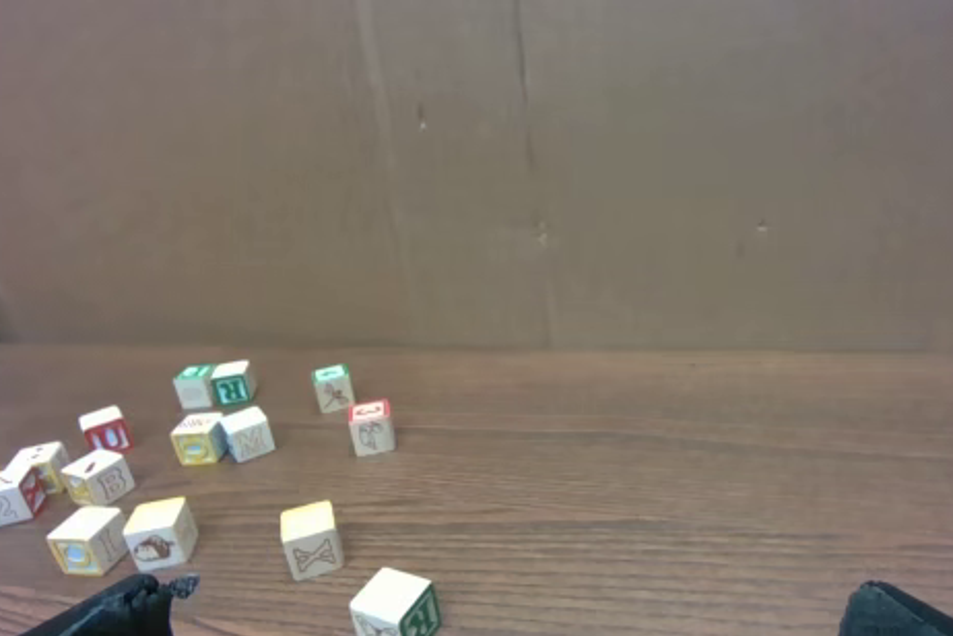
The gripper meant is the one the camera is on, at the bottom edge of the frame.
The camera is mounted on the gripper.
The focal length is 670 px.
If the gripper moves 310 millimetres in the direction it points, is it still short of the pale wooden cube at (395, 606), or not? no
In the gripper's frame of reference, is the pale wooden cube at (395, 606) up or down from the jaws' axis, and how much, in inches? 6 inches down
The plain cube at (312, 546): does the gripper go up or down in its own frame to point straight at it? down
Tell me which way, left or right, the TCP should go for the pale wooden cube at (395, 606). left
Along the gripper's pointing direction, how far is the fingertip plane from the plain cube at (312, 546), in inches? approx. 9 inches
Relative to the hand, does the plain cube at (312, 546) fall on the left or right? left
